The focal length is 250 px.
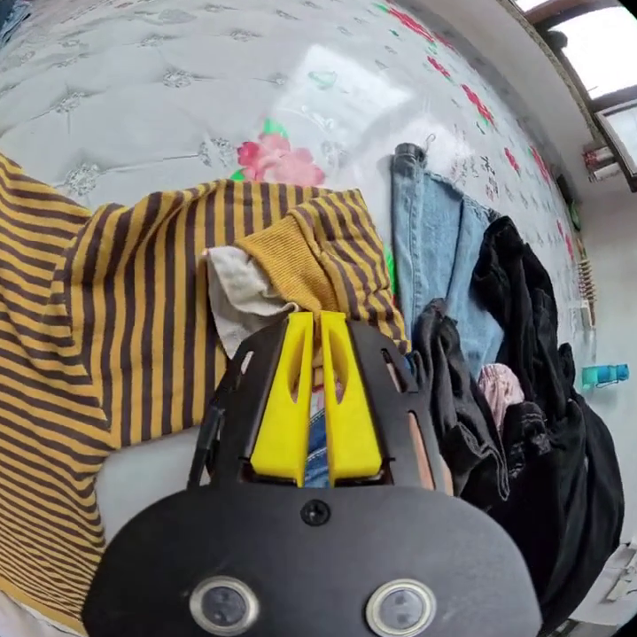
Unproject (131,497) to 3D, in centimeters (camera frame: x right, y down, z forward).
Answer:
(-14.5, 14.1, 13.0)

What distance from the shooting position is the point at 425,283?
263 mm

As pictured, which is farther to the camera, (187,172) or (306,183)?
(306,183)

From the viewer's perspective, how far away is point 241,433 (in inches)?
2.56

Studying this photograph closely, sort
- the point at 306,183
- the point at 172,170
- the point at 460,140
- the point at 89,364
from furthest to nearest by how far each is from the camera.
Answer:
the point at 460,140
the point at 306,183
the point at 172,170
the point at 89,364

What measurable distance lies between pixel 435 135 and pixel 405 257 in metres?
0.269

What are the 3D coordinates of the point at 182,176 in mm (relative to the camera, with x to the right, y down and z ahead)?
(-108, -115, 164)

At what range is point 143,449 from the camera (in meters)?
0.141

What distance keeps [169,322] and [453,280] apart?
30.6cm

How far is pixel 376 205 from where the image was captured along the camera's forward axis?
24.8cm

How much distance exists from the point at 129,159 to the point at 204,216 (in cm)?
9.3

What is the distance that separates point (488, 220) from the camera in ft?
1.095

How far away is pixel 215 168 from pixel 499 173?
607 millimetres

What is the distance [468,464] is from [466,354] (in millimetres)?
145

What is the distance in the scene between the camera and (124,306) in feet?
0.437

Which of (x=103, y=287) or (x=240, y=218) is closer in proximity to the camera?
(x=103, y=287)

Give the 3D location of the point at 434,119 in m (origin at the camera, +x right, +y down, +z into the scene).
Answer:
(0.211, -0.353, 0.332)

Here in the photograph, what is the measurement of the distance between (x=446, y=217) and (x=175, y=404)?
0.368 meters

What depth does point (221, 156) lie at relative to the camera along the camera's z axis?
0.178 meters

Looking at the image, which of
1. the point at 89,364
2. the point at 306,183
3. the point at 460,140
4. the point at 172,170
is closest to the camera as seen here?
the point at 89,364

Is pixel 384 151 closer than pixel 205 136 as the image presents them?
No

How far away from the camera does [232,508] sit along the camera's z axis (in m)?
0.043

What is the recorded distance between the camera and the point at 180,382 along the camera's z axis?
15.3cm
